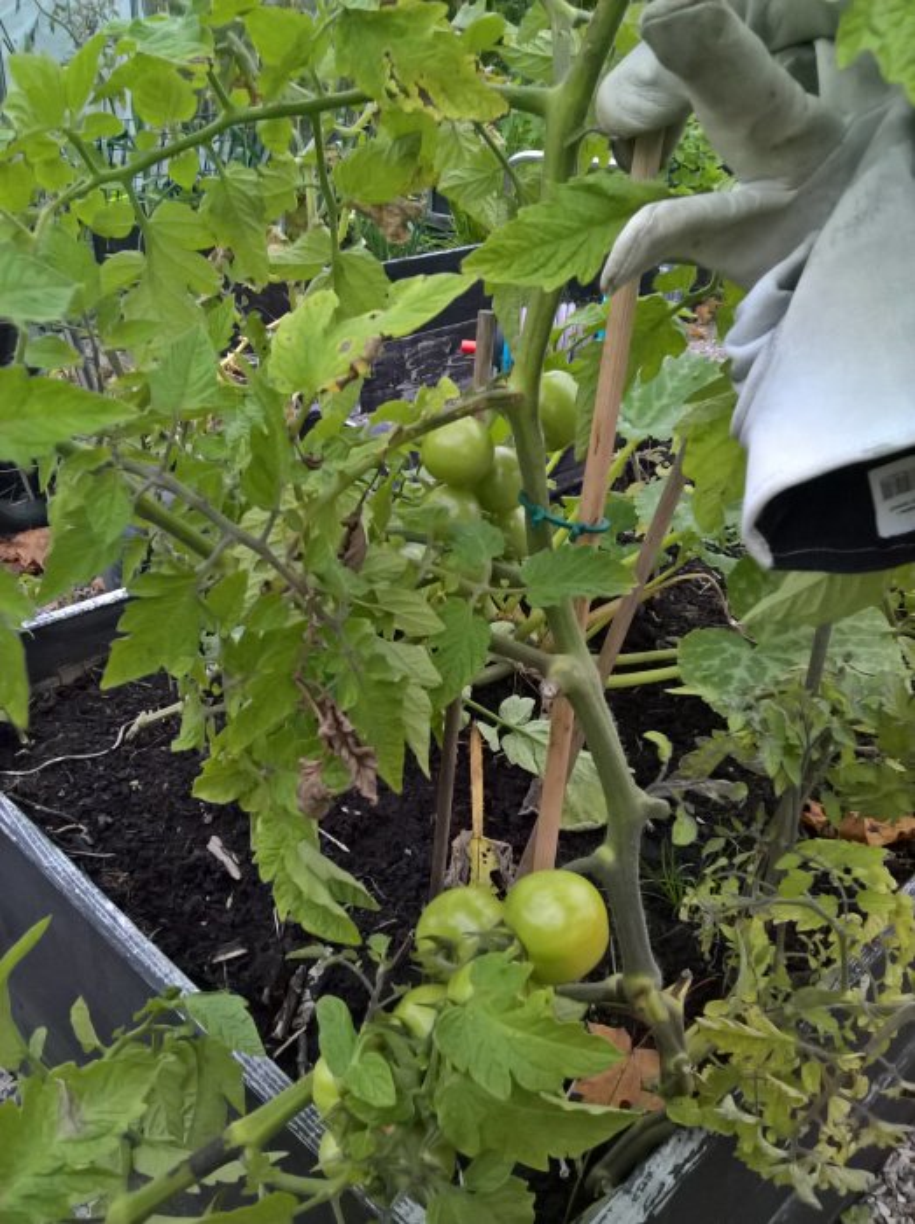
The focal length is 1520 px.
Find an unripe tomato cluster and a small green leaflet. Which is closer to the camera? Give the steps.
Unripe tomato cluster: pixel (495, 464), depth ~ 96.1 cm
Small green leaflet: pixel (352, 338), depth ~ 72.2 cm
Depths: 72.2 < 96.1
Closer to the camera: small green leaflet
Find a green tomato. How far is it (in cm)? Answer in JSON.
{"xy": [558, 924], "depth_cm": 81.9}
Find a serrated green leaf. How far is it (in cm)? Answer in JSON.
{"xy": [562, 233], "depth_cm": 68.8}
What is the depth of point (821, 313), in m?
0.650
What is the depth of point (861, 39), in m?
0.562
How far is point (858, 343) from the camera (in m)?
0.636
